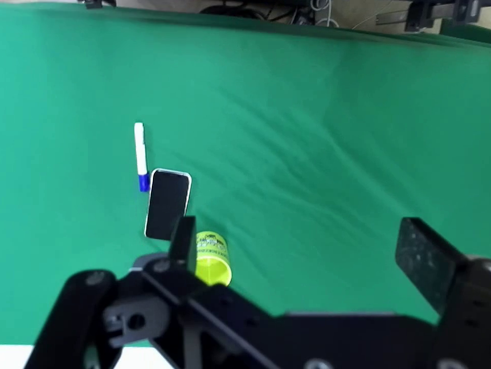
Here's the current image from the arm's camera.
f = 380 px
> Suppose you trimmed away the right half of the picture. Would most of the smartphone remain?
yes
> When the smartphone is dragged toward the photo's centre, which side of it leads, right or left?
right
> If you kept only the pixel columns with index below width / 2, would the part of the green cloth located at (x=337, y=131) still be visible?
no
> Which way does the green cloth located at (x=337, y=131) travel if it's shoved inward, toward the photo's middle, left or right?
left
